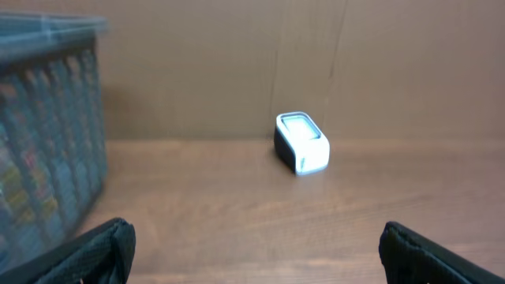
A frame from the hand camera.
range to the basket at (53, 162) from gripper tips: 29.2 cm
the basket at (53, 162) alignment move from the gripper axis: left 22.3 cm and down 7.2 cm
